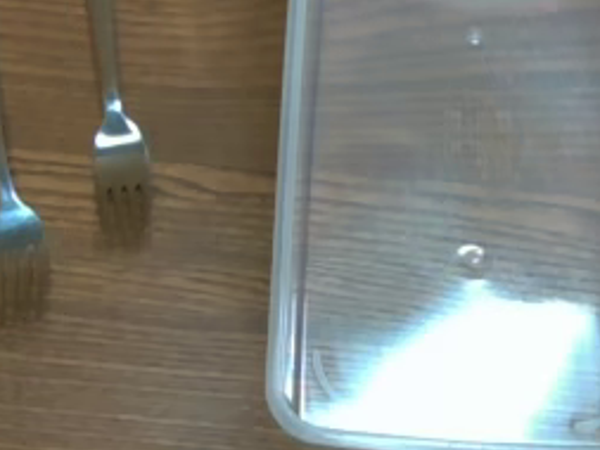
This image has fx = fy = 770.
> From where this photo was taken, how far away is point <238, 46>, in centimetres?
39.1 centimetres
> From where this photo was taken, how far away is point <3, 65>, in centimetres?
38.2 centimetres
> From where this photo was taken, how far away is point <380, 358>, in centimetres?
33.7 centimetres
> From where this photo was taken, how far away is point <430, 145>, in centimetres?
37.6 centimetres
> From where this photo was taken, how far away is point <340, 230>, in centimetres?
35.8 centimetres
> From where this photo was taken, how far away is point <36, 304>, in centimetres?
34.0 centimetres
